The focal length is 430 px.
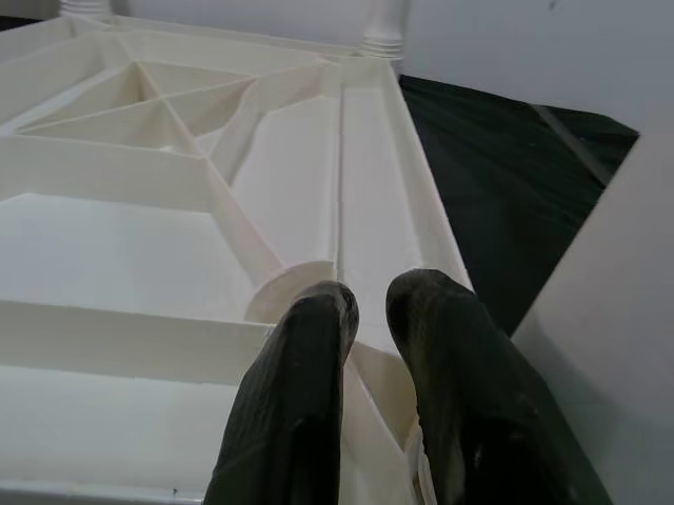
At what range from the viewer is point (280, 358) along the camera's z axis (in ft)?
0.221

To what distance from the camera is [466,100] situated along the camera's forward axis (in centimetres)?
47.5

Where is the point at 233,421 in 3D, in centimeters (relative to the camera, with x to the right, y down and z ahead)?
(-1.6, 2.6, 6.5)

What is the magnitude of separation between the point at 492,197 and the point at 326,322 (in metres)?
0.246

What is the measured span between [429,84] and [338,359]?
1.518 ft

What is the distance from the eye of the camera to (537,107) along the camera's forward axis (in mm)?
473

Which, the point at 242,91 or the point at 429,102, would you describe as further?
the point at 429,102

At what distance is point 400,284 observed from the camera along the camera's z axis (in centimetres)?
9.6

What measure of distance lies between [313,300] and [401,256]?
4.53 inches

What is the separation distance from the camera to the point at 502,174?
0.338 metres

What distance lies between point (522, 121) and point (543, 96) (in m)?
0.033

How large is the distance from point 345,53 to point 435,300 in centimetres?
39.8

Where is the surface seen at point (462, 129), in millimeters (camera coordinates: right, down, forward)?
(125, -116, 418)

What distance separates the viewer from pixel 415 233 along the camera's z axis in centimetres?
21.0

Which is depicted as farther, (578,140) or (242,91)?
(578,140)

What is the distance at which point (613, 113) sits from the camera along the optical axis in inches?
18.13

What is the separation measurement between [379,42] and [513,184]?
213mm

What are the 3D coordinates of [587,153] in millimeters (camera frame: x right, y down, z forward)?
(254, -96, 429)

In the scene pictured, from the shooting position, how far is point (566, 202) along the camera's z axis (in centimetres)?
31.2

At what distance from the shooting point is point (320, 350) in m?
0.067
